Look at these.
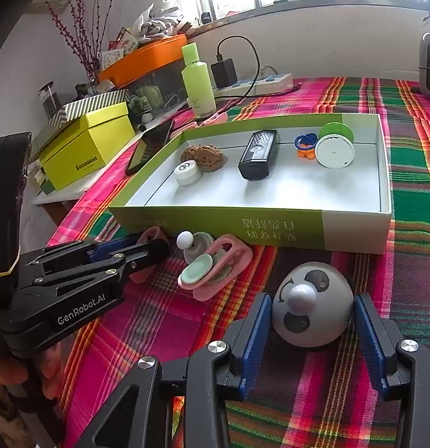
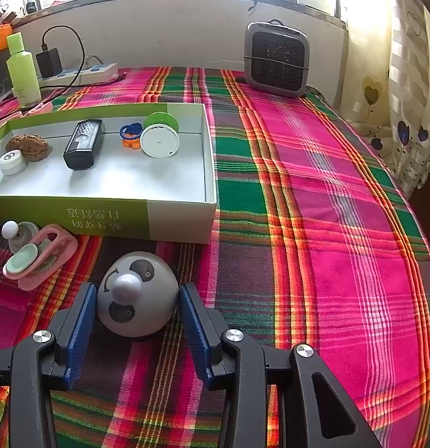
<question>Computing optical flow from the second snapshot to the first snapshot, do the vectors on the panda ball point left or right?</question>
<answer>Right.</answer>
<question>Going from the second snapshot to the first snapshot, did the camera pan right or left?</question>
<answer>Left.</answer>
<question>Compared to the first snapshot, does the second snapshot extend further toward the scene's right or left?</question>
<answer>Right.</answer>
